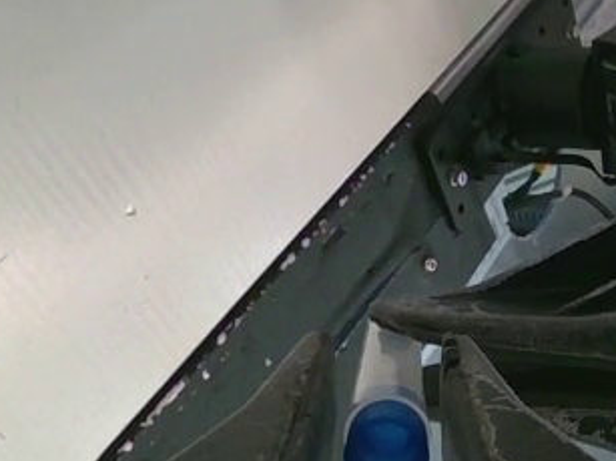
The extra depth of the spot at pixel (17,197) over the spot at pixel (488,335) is 5.9 inches.
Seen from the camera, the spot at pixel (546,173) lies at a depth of 23.5 inches.
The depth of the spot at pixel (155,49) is 14.0 inches.
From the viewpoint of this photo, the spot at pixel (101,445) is 14.0 inches away.
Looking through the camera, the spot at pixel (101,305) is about 13.8 inches away.
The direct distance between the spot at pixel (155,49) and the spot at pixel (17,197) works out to 3.3 inches.
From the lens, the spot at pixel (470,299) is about 7.4 inches away.
